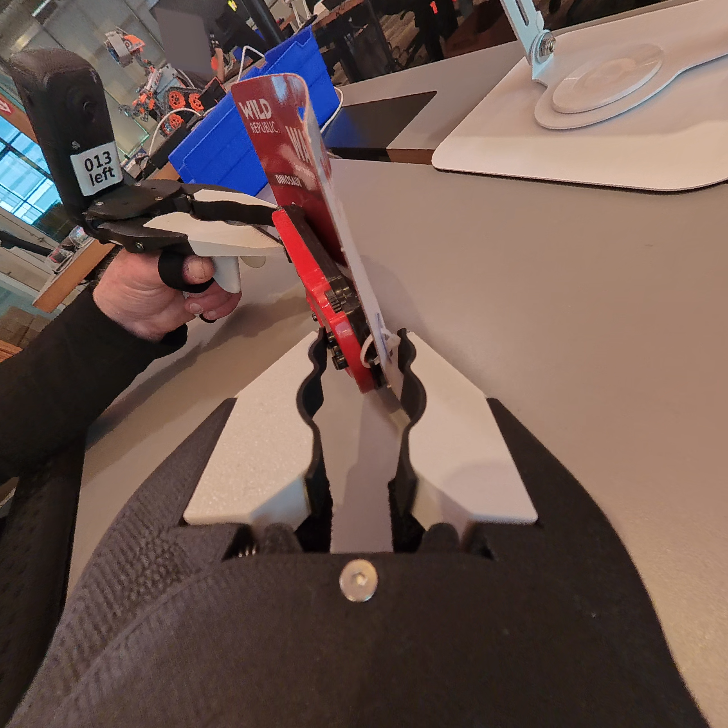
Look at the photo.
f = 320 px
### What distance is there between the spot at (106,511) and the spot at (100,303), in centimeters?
19.8 centimeters

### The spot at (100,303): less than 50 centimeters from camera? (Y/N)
Y

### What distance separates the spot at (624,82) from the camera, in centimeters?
20.7 centimeters

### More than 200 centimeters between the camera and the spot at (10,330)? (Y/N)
Y

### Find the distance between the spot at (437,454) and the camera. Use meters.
0.076 meters

